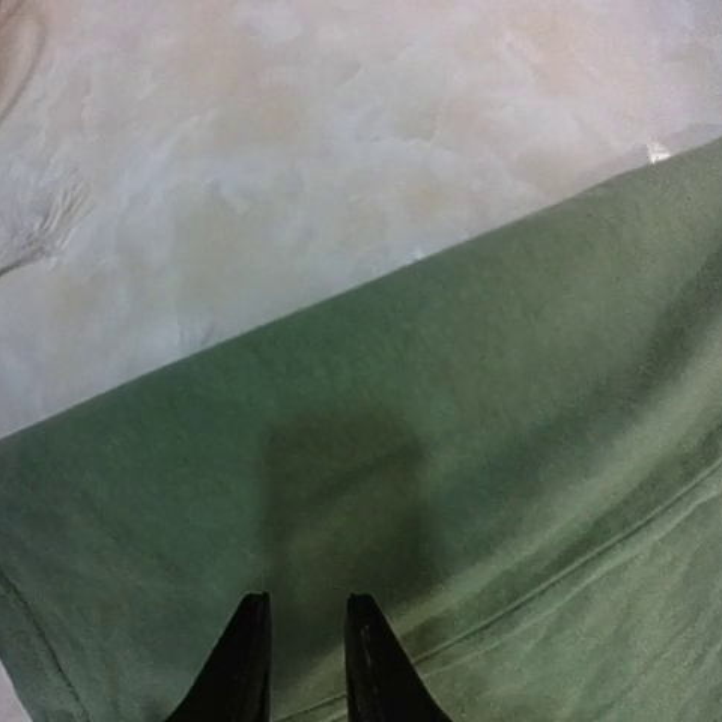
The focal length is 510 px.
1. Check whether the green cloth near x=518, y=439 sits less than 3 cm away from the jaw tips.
no
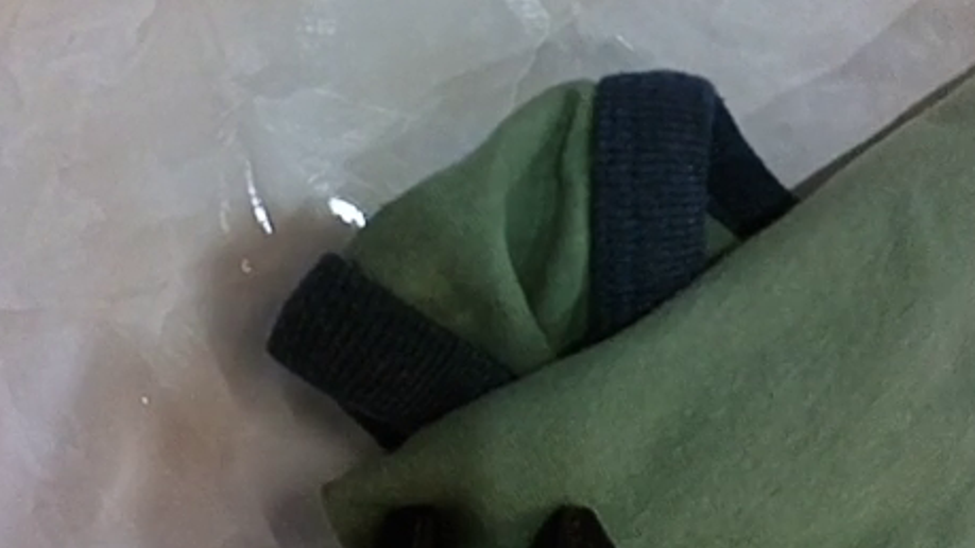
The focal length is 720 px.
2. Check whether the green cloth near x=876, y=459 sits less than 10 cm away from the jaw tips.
yes
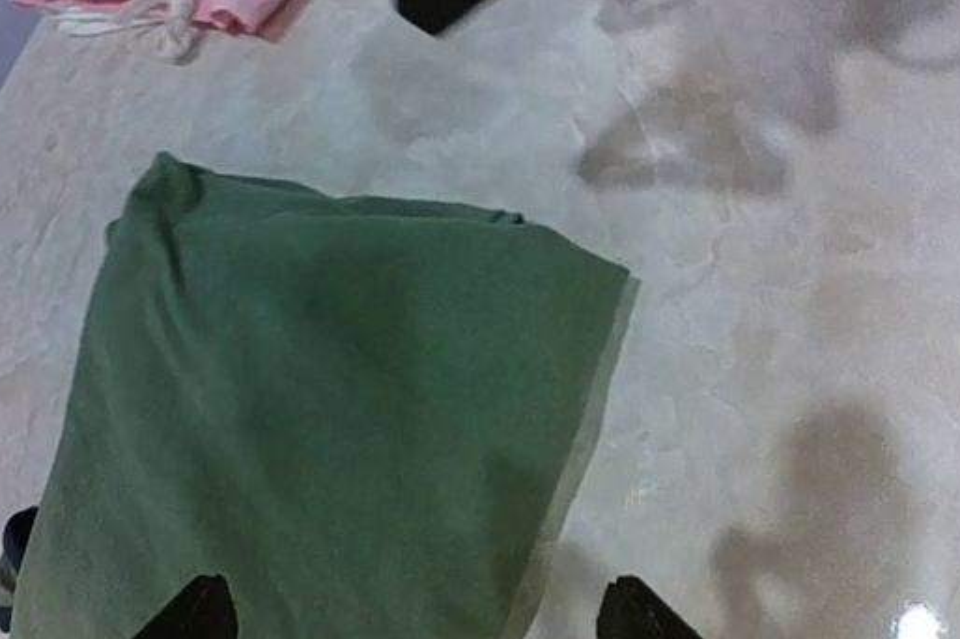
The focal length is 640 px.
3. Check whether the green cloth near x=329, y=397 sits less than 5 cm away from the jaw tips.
no
